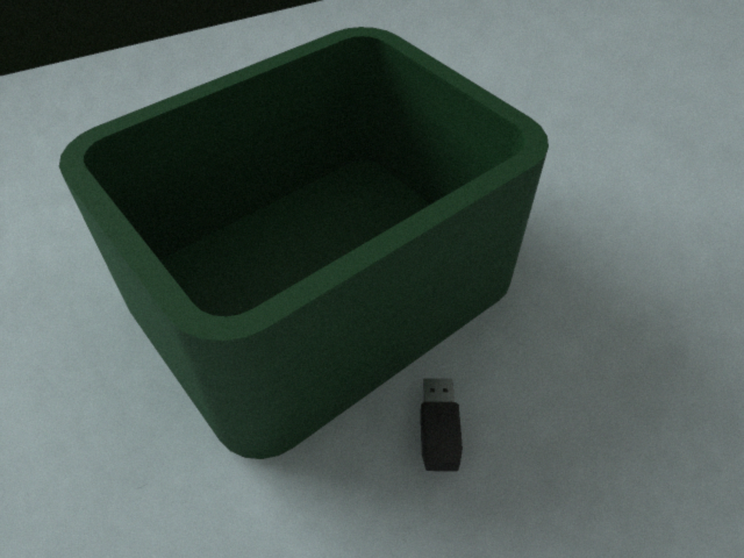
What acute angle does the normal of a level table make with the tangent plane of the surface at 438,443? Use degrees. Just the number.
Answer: 88
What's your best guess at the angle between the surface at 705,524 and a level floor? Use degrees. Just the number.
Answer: 0
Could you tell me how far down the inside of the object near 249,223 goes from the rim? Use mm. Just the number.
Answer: 72
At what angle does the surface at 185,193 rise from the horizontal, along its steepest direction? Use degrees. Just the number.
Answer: 90
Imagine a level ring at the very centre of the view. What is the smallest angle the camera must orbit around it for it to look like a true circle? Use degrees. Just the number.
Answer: 40
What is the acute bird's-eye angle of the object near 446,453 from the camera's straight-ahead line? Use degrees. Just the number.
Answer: 1
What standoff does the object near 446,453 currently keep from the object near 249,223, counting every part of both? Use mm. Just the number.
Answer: 11
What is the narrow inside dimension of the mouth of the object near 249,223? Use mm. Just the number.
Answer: 105
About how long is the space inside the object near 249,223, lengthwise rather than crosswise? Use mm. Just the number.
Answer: 140
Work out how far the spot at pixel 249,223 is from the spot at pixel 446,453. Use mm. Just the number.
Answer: 150
